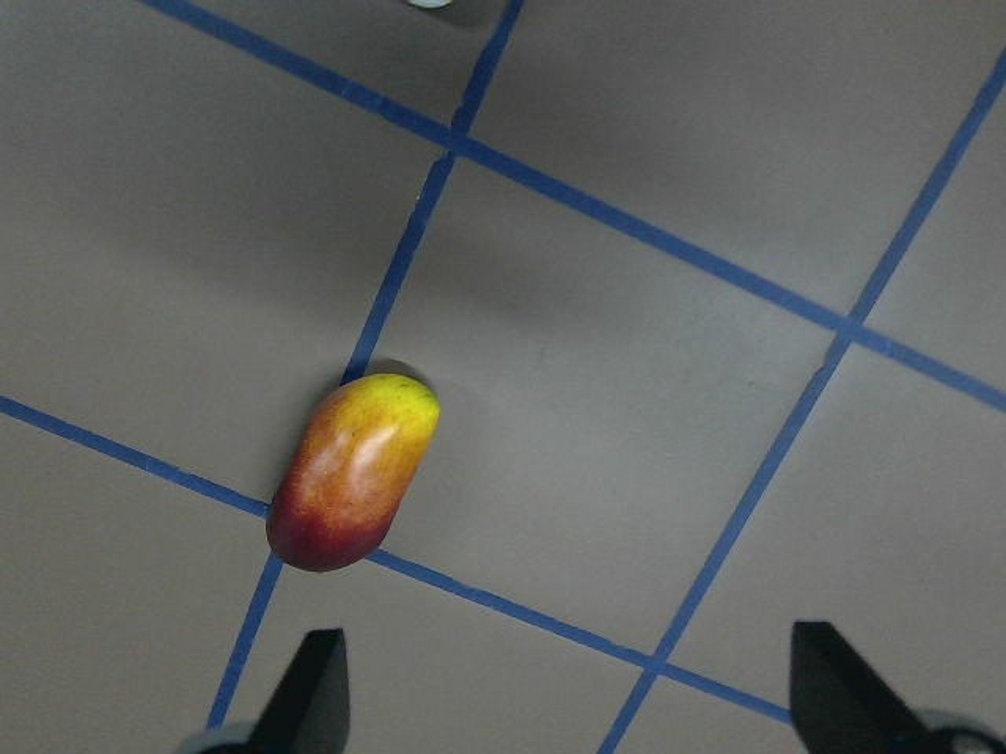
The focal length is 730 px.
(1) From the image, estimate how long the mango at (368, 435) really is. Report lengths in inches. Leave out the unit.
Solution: 4.4
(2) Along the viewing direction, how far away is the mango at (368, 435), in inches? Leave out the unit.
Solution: 14.0
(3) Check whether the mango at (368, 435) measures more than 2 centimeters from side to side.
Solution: Yes.
